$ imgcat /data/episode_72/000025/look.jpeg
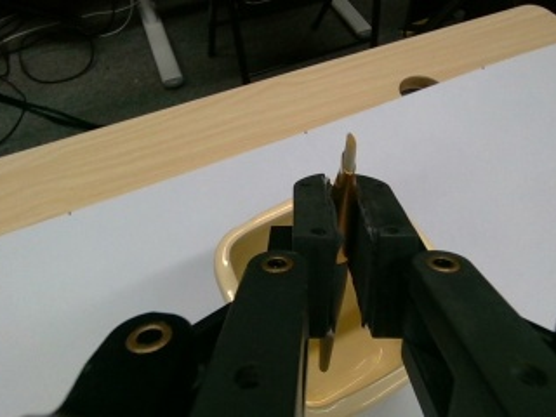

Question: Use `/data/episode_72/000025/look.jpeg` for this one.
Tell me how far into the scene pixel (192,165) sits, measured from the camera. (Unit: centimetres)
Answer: 34.6

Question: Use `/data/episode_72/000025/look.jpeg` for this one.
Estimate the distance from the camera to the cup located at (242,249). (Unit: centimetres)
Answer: 16.0

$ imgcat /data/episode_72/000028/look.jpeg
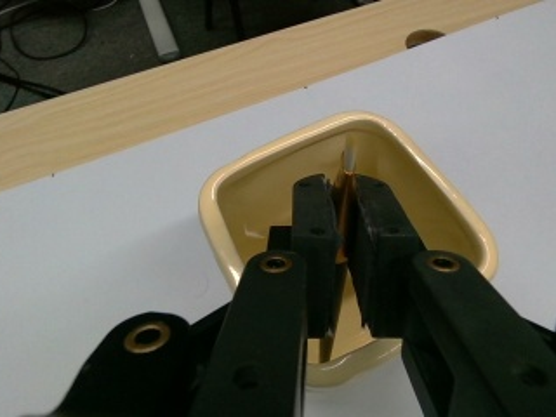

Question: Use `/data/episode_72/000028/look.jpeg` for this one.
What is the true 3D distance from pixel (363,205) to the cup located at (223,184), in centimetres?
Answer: 5.9

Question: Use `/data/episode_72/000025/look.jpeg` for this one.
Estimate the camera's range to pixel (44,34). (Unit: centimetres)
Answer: 151.9

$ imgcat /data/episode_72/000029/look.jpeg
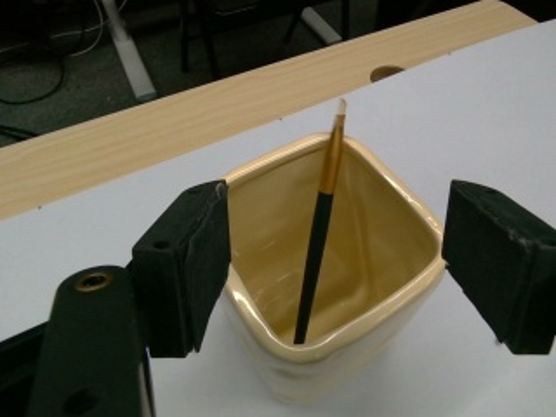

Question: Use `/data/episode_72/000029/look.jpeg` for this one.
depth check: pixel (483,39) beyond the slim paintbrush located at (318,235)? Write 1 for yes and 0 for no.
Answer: 1

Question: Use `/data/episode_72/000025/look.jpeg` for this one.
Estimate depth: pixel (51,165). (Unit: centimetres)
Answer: 35.6

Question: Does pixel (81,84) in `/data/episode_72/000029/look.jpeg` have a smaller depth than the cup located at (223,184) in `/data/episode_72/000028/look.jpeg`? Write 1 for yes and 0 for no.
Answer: 0

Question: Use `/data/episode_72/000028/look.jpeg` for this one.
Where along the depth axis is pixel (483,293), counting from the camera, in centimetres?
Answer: 6.3

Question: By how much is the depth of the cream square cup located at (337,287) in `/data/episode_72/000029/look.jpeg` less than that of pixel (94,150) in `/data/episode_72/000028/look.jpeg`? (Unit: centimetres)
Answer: 7.9

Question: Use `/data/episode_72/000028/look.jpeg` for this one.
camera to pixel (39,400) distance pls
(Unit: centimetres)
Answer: 21.1

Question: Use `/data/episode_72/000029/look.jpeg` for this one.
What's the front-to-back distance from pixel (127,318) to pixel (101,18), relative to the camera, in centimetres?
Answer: 154.5

